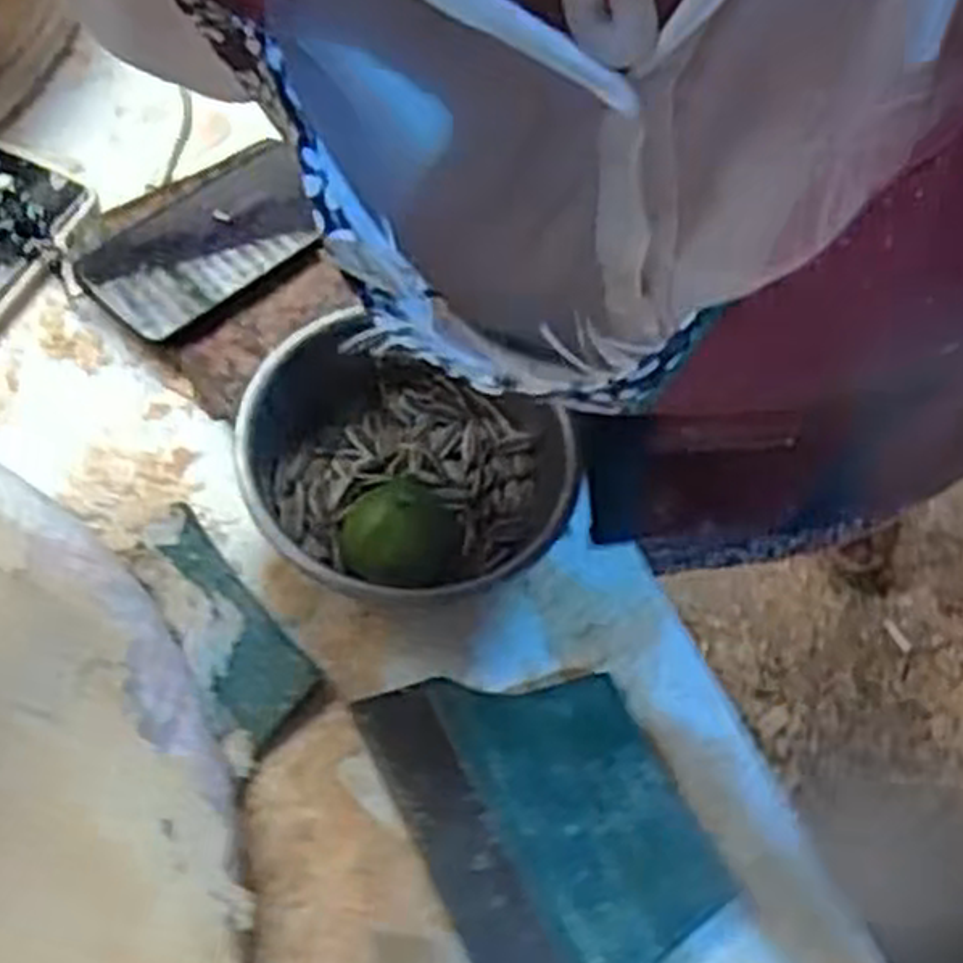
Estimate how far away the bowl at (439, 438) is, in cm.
61.8
